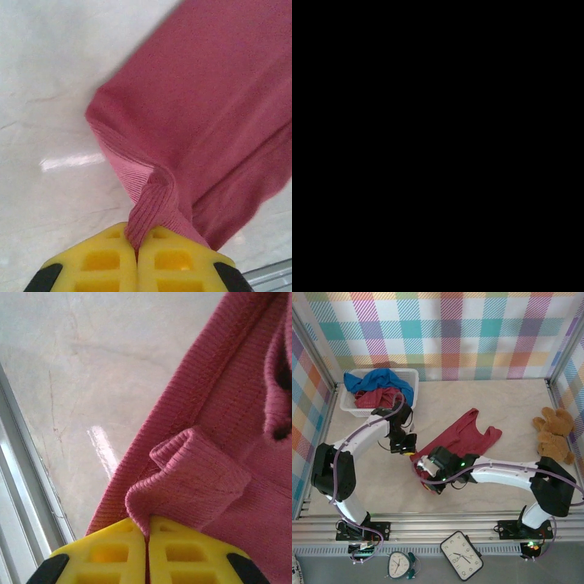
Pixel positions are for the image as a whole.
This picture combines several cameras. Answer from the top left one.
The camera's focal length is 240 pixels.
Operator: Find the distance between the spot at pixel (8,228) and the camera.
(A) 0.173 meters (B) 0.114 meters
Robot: A
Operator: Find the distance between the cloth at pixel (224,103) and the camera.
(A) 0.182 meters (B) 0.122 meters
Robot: A
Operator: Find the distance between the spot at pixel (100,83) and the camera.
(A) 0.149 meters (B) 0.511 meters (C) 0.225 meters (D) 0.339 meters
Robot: A
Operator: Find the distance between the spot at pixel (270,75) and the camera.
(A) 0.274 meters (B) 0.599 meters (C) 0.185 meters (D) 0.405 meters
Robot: C
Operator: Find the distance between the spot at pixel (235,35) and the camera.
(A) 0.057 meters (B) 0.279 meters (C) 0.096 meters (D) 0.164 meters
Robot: D
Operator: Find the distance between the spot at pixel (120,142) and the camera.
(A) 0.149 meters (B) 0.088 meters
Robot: A
